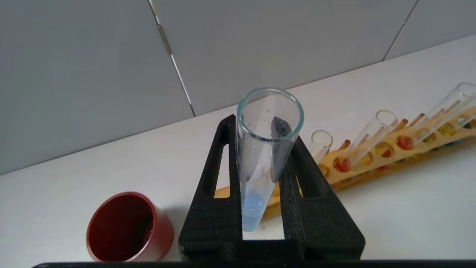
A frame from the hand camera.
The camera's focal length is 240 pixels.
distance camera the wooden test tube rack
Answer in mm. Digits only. 299
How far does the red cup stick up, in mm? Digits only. 94
